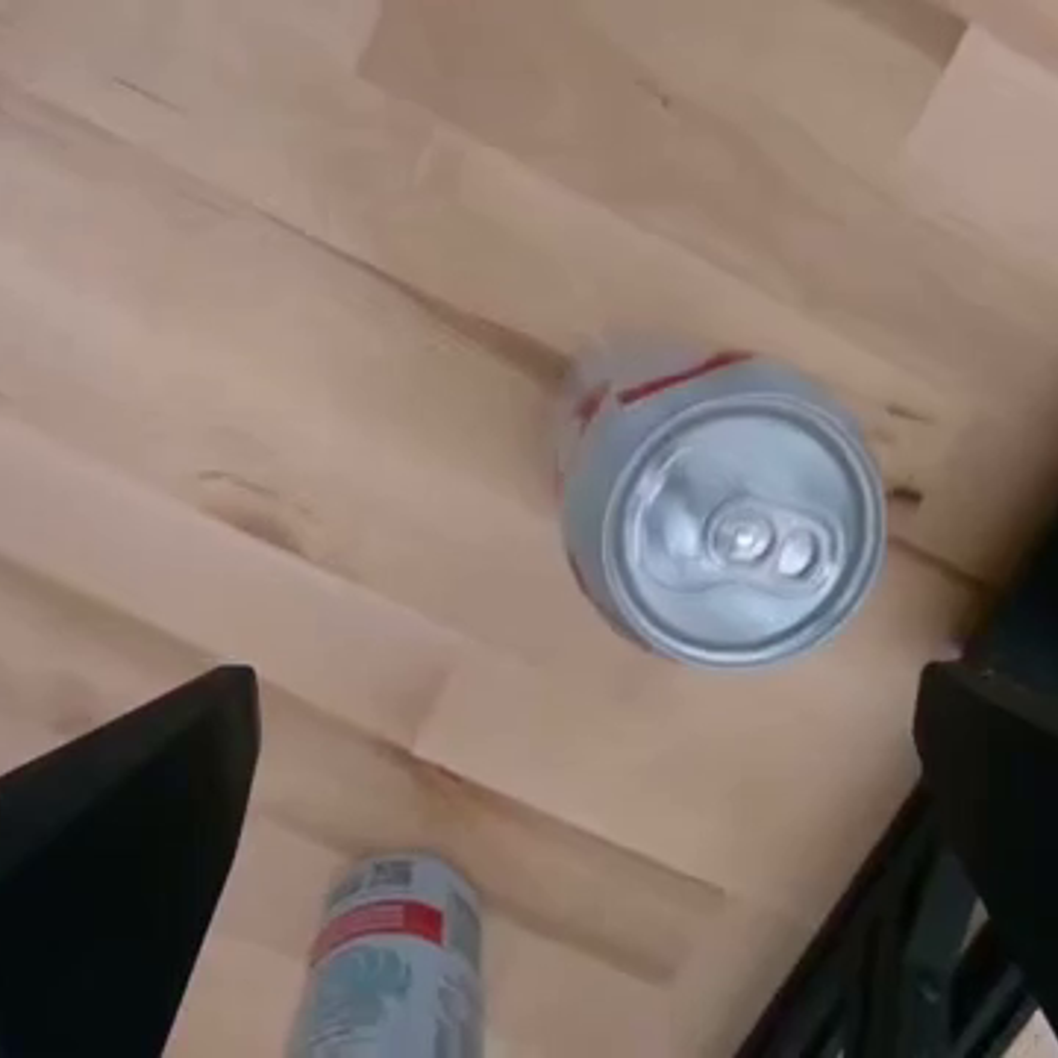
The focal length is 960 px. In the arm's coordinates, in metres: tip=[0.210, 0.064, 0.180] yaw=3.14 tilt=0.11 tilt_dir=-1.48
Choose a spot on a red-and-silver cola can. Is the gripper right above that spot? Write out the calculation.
Red-and-silver cola can: at (715, 468)
Where the gripper would land: (569, 526)
Error right in the picture ≈ 0.026 m
Error up in the picture ≈ 0.013 m
Picture right, in the arm's axes = (cos(yaw), sin(yaw)) = (cos(3.14), sin(3.14)) = (-1.000, 0.002)
Picture up, in the arm's axes = (-sin(yaw), cos(yaw)) = (-0.002, -1.000)
Move = error right × picture right + error up × picture up = 0.026 × (-1.000, 0.002) + 0.013 × (-0.002, -1.000) = (-0.026, -0.013) m
Goal = tip + move = (0.210, 0.064) + (-0.026, -0.013) = (0.184, 0.051) m
Distance to move = √((-0.026)² + (-0.013)²) = 0.029 m
Lined up (within 0.02 m)? 0.029 ≥ 0.02, so no
